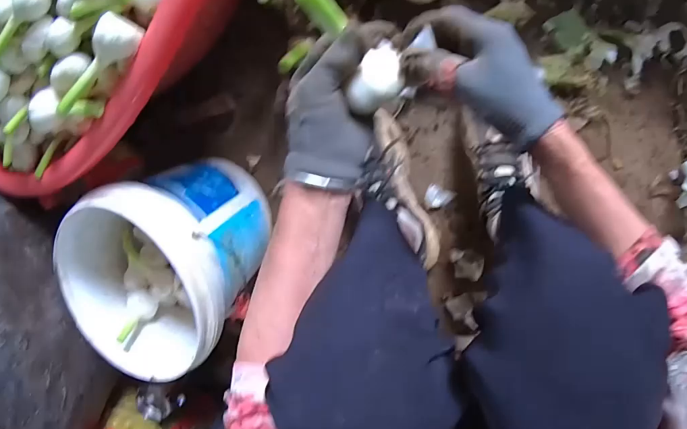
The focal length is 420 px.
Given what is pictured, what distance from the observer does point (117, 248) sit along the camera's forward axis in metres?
0.58

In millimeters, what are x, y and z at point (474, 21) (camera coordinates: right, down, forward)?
(92, -149, 278)

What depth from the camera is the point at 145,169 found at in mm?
632

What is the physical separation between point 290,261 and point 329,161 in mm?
85

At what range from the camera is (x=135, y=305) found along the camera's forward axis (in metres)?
0.57

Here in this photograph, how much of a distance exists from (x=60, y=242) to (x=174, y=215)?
0.20 meters

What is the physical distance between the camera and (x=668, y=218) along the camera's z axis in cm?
49.4

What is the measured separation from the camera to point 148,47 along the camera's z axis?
0.34 meters

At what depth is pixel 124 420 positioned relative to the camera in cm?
59.5

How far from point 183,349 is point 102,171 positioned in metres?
0.33

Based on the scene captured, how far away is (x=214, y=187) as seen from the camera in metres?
0.56

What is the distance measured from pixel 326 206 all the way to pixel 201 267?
7.74 inches

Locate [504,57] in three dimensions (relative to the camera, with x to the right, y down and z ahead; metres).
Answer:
(0.111, -0.118, 0.269)

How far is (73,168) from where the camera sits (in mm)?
403

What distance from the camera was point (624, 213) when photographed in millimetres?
261

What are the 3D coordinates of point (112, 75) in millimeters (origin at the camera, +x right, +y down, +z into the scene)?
(-245, -158, 378)
